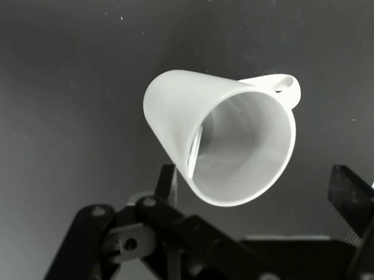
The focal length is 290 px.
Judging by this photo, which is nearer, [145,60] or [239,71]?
[145,60]

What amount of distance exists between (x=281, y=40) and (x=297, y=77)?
0.180ft

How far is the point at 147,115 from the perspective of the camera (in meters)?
0.275

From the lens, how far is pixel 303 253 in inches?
3.45

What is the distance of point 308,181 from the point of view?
1.400ft

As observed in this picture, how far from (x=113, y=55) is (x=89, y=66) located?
23mm

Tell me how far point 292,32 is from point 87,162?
26.3cm

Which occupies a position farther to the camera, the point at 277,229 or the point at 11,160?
the point at 277,229

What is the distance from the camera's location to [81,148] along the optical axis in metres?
0.278

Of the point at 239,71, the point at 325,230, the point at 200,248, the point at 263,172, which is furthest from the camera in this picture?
the point at 325,230

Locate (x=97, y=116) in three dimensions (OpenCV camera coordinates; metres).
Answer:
(-0.083, -0.022, 0.273)

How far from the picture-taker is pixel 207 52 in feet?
0.955

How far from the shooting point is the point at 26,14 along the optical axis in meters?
0.225

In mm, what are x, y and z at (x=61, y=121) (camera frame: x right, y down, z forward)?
(-112, -17, 262)

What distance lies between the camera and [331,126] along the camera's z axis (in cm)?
40.3

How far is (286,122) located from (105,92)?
0.538 feet

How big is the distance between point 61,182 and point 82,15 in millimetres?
154

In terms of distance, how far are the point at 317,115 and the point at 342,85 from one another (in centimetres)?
5.3

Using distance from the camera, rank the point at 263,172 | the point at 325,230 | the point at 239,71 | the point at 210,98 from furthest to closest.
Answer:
the point at 325,230
the point at 239,71
the point at 263,172
the point at 210,98

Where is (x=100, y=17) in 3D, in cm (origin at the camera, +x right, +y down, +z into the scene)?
(-7.2, -10.3, 24.4)

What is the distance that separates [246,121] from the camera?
24.8cm

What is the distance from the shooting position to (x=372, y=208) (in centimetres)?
11.8

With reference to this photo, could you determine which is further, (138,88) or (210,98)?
(138,88)
